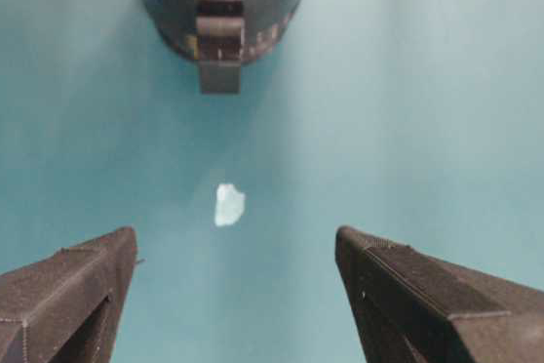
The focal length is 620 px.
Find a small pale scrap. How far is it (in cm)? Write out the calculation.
Location: (231, 200)
Edges: (228, 225), (232, 184)
Size in pixels = √((232 − 228)² + (225 − 184)²) = 41 px
Physical size ≈ 1.8 cm
Distance = focal length × physical size ÷ size in pixels = 620 × 1.8 ÷ 41 = 27.2 cm
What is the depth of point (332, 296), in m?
0.260
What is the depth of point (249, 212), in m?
0.265
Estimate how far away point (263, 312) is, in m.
0.258
